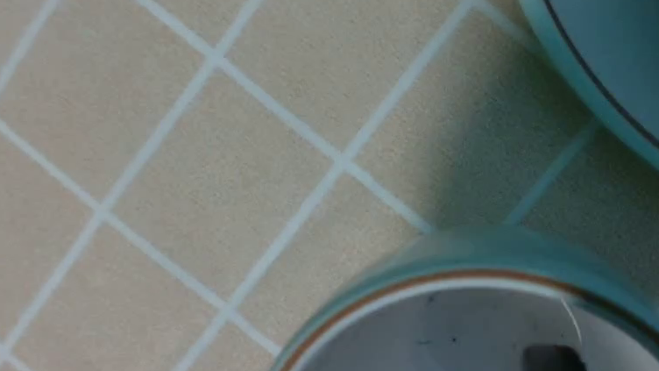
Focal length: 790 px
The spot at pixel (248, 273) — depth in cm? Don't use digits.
nineteen centimetres
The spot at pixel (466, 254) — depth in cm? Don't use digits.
eleven centimetres
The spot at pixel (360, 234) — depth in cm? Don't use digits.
nineteen centimetres
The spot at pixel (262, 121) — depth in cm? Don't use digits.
nineteen centimetres
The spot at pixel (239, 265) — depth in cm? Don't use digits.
nineteen centimetres
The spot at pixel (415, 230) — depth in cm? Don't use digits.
eighteen centimetres
